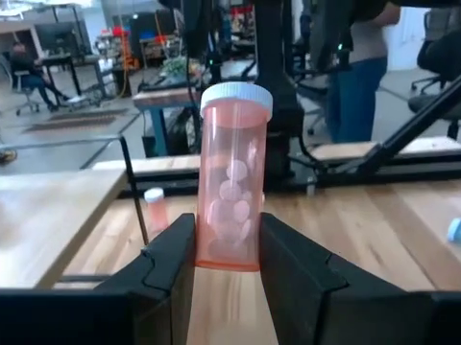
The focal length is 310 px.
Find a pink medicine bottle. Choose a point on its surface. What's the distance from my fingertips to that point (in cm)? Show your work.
Where the fingertips would meet: at (231, 229), depth: about 11.0 cm
Pink medicine bottle: at (235, 102), depth: about 10.8 cm
Ahead = object depth - fingertip depth = 10.8 - 11.0 = -0.2 cm
Right of the fingertips: about 0.1 cm
Down from the fingertips: about -4.4 cm
Total distance = sqrt(ahead^2 + right^2 + down^2) = sqrt((-0.2)^2 + 0.1^2 + (-4.4)^2) = 4.4 cm
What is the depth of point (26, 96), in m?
4.719
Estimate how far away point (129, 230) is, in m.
0.471
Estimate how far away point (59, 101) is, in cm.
490.3
